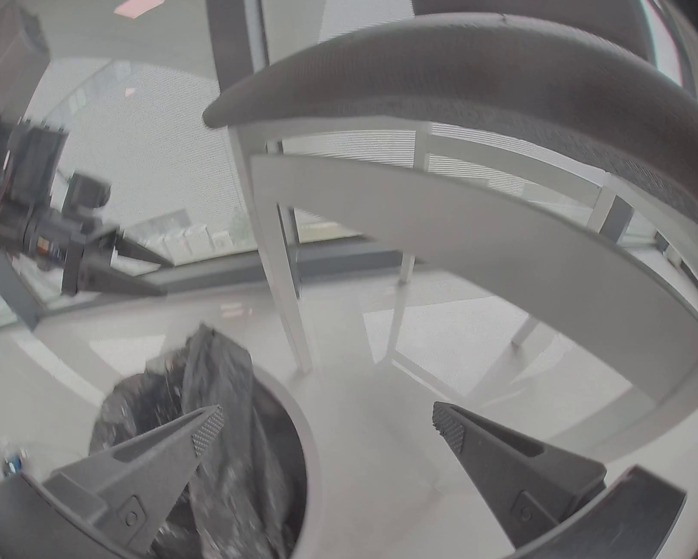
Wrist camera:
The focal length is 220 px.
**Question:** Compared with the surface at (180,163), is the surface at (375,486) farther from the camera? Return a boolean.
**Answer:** False

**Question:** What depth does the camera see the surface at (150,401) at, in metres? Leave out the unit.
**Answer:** 0.142

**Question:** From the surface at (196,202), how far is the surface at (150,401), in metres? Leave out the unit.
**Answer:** 0.598

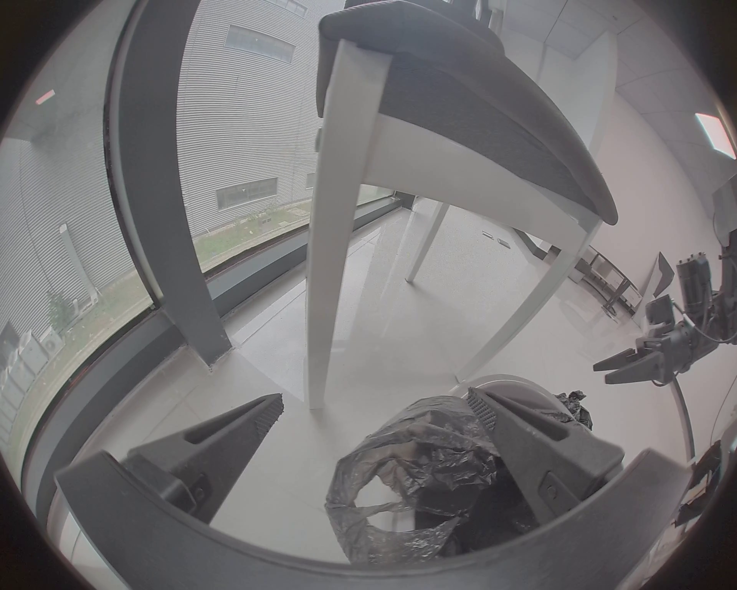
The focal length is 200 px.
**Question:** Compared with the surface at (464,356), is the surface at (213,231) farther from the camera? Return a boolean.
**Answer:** False

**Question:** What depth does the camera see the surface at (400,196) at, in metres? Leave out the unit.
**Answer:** 1.285

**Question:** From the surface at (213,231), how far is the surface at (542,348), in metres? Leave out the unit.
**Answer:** 1.108

